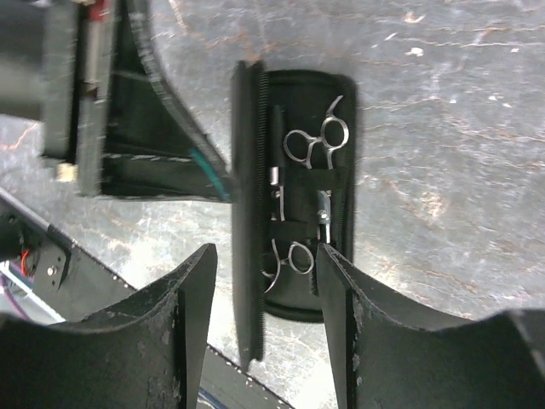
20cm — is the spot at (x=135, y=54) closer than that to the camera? Yes
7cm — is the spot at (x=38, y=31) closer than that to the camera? No
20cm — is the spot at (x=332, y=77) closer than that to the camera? No
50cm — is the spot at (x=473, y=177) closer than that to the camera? Yes
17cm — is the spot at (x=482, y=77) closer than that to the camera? No
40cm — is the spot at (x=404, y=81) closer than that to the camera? Yes
